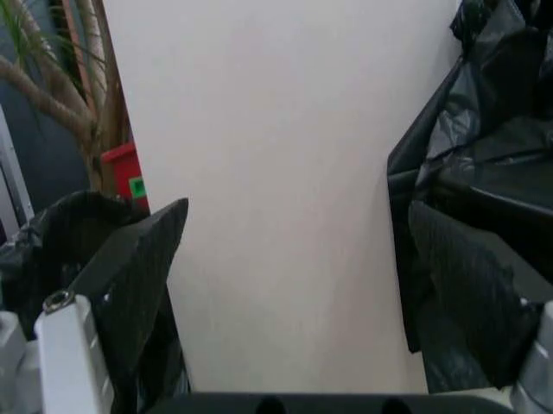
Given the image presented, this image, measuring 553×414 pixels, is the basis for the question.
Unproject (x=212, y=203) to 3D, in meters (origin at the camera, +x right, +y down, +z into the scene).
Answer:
(-0.115, -0.007, 0.509)

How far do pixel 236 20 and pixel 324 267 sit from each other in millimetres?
348

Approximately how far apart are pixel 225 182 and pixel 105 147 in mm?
630

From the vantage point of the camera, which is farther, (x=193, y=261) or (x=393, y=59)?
(x=193, y=261)

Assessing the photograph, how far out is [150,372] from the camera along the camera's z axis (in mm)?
485

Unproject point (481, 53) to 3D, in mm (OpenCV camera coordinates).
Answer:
(293, -164, 392)

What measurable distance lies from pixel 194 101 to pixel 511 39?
1.558 feet

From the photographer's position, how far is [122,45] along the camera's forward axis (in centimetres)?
48.0

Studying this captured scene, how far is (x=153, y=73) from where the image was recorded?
18.91 inches

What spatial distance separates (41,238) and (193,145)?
0.251m

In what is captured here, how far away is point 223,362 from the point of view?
0.564m

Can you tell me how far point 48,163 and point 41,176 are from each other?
0.041 m

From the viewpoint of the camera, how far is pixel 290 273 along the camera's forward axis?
1.684 ft

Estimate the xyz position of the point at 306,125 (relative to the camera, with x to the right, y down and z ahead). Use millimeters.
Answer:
(52, -103, 464)

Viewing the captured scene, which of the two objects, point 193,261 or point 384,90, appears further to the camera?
point 193,261

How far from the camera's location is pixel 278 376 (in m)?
0.555

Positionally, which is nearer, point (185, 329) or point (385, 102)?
point (385, 102)

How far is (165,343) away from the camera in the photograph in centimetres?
52.6

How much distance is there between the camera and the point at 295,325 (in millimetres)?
531

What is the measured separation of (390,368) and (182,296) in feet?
1.354

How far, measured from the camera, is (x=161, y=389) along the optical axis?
1.610ft
